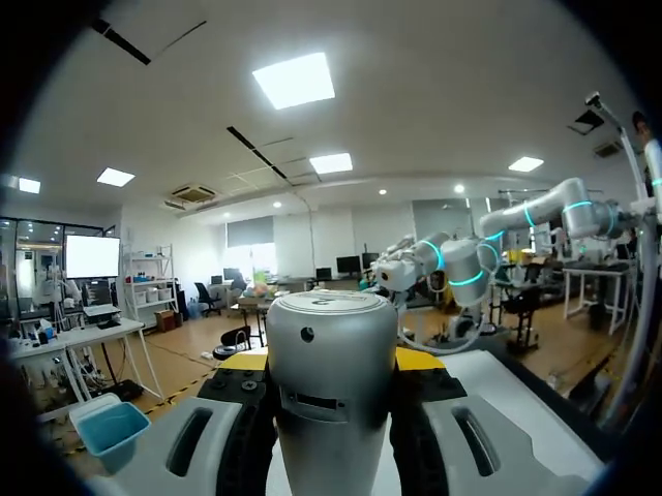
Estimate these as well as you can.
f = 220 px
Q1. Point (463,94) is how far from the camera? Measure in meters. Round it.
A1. Approximately 1.46m

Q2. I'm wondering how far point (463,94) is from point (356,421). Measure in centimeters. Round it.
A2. Approximately 253cm

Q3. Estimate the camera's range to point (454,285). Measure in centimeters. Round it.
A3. Approximately 52cm

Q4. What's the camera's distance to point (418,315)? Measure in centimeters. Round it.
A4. Approximately 150cm

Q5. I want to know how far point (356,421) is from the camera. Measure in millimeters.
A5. Approximately 66mm

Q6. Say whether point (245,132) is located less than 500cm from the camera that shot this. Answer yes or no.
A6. Yes

